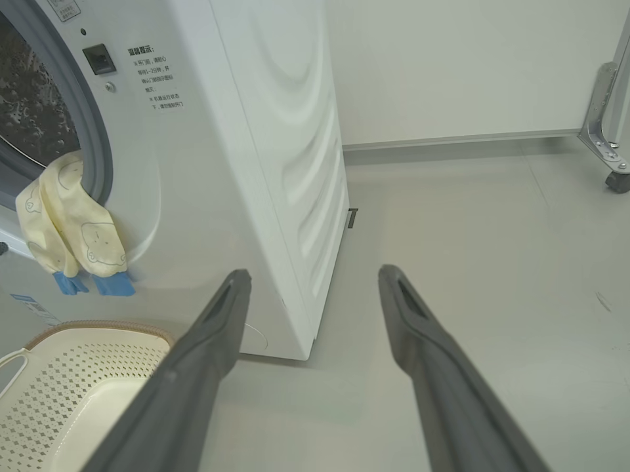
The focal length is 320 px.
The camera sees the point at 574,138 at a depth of 0.847 meters.
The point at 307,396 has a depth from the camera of 0.491 meters.
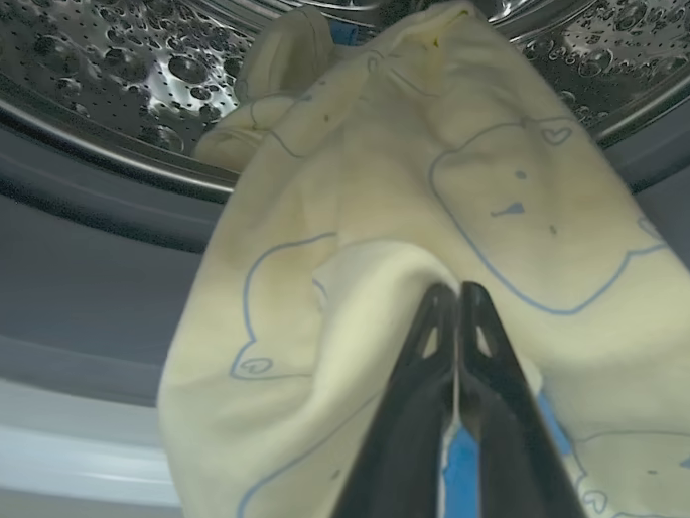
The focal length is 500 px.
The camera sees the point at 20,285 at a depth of 0.167 meters.
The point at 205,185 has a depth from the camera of 0.217 meters.
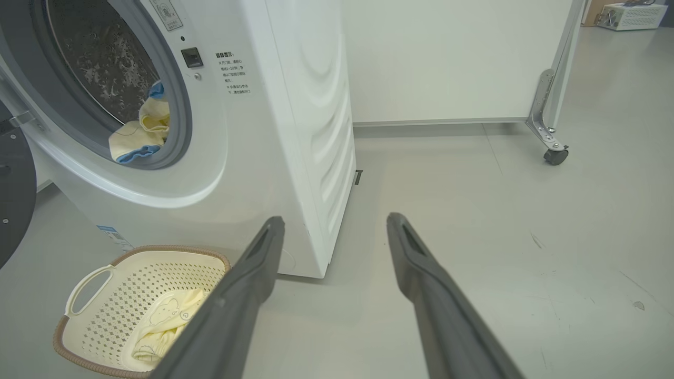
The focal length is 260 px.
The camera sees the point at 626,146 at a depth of 0.761 meters.
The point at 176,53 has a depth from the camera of 0.310 meters.
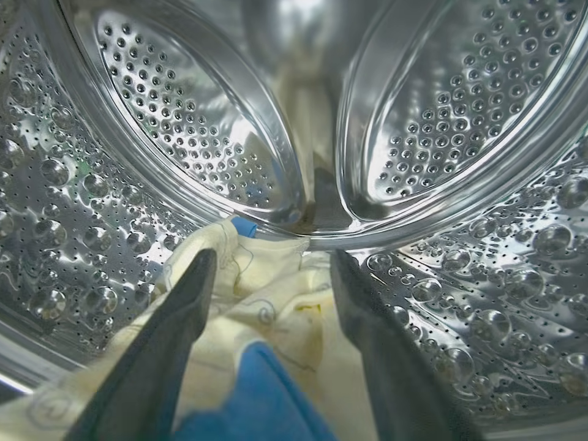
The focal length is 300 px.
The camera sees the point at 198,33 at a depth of 0.264 meters.
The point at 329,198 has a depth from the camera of 0.364 meters.
